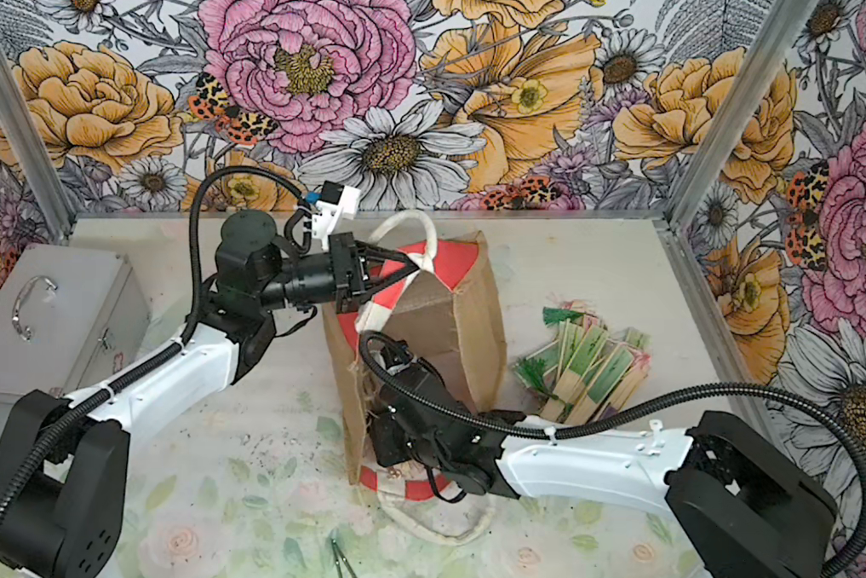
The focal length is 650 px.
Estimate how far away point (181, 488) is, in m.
0.897
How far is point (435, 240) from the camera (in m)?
0.732
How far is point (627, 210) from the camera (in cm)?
128.3
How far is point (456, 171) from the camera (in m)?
1.202
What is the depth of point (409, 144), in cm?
115.5
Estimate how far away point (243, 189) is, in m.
1.236
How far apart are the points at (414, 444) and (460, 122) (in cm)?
59.9
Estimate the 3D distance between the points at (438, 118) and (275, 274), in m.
0.558
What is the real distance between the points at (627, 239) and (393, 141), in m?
0.474
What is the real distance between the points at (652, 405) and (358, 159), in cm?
76.7
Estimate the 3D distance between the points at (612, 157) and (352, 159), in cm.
47.6
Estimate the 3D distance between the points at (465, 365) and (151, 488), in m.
0.480
